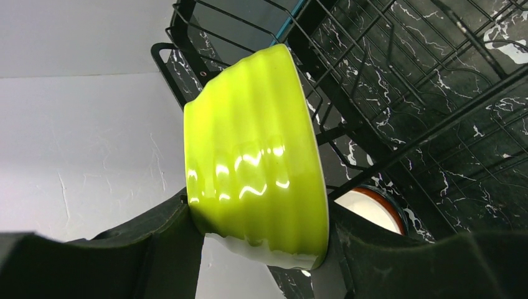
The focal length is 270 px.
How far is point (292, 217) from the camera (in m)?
0.089
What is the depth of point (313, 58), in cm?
38.3
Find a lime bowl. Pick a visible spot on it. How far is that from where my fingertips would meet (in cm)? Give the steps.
Where the fingertips would meet: pixel (254, 184), depth: about 14.9 cm
Lime bowl: pixel (255, 156), depth: about 9.3 cm
Ahead = object depth - fingertip depth = 9.3 - 14.9 = -5.6 cm
Right of the fingertips: about 0.1 cm
Down from the fingertips: about -1.6 cm
Distance = sqrt(ahead^2 + right^2 + down^2) = sqrt((-5.6)^2 + 0.1^2 + (-1.6)^2) = 5.8 cm
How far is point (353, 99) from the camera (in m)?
0.392
